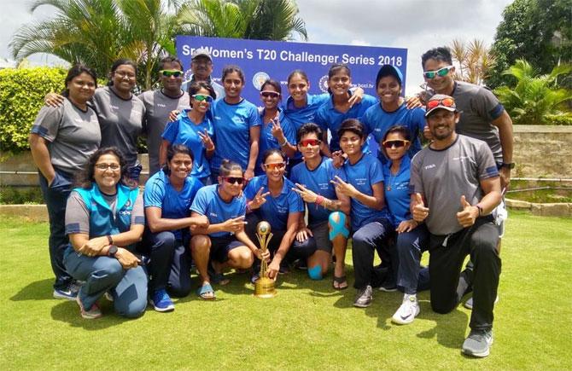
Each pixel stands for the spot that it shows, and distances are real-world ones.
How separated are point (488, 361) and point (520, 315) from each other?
3.33 ft

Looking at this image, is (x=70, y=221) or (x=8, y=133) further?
(x=8, y=133)

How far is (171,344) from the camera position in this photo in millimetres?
3166

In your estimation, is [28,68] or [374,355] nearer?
[374,355]

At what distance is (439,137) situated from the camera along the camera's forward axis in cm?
352

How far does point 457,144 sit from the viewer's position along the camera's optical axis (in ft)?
11.5

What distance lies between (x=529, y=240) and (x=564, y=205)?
3498mm

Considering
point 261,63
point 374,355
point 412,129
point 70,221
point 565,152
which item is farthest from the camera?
point 565,152

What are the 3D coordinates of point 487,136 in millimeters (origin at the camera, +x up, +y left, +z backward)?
(460, -1907, -4078)

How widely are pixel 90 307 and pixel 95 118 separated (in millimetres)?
1845

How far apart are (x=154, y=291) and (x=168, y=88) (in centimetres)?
237

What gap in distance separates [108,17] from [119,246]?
8.53 meters

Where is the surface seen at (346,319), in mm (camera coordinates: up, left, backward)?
(-1121, -504, -3611)

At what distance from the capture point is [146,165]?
8.73 m

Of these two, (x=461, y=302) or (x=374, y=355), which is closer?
(x=374, y=355)

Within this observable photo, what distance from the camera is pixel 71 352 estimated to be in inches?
120

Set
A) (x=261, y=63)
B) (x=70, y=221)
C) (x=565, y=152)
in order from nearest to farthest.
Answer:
1. (x=70, y=221)
2. (x=261, y=63)
3. (x=565, y=152)

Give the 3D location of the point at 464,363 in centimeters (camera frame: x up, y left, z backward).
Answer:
(-119, -119, -288)

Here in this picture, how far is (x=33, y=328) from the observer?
136 inches

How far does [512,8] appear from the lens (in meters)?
19.8

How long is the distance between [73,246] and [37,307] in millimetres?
790

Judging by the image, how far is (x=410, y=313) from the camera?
3580 mm

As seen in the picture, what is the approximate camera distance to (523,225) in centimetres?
761
